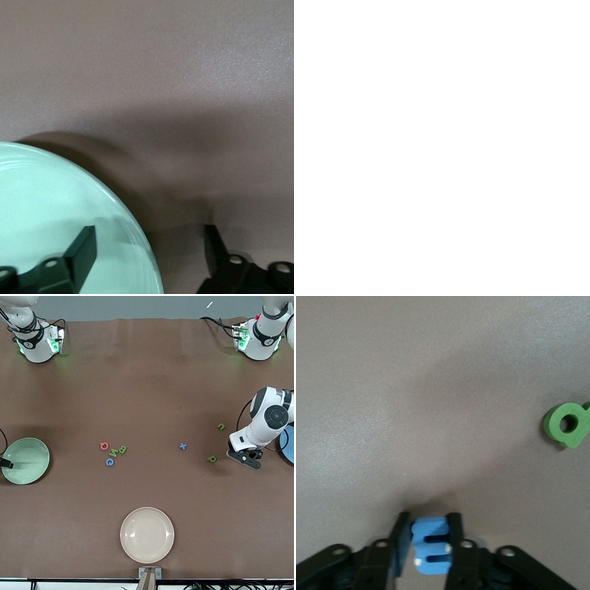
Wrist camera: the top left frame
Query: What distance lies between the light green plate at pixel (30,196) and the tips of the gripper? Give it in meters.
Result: 0.086
